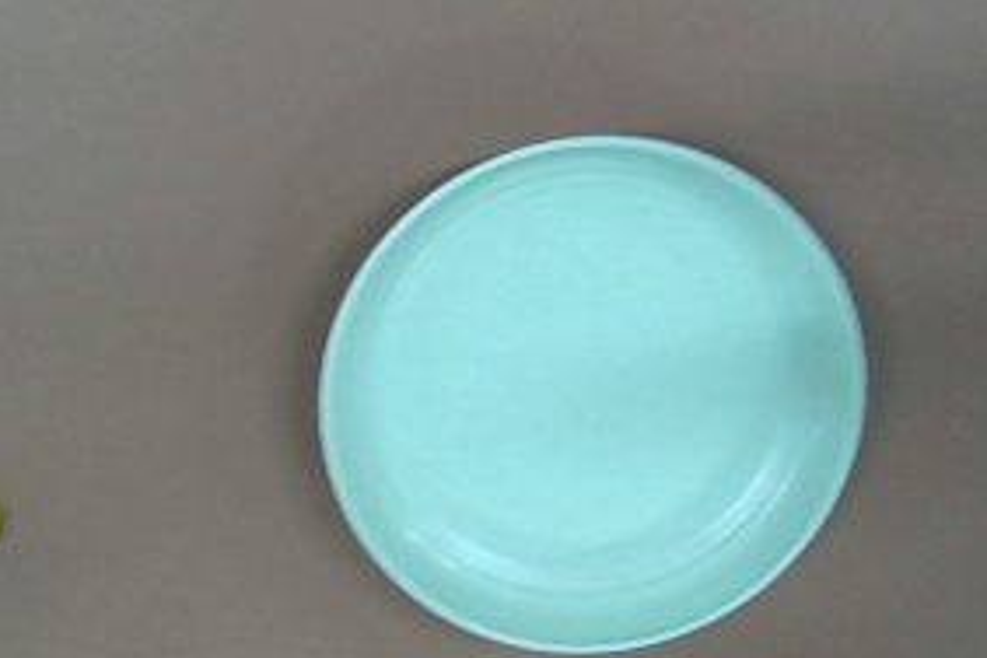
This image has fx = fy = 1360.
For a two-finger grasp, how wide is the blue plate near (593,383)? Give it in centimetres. 20.1 centimetres
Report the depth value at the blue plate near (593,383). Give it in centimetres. 51.4 centimetres
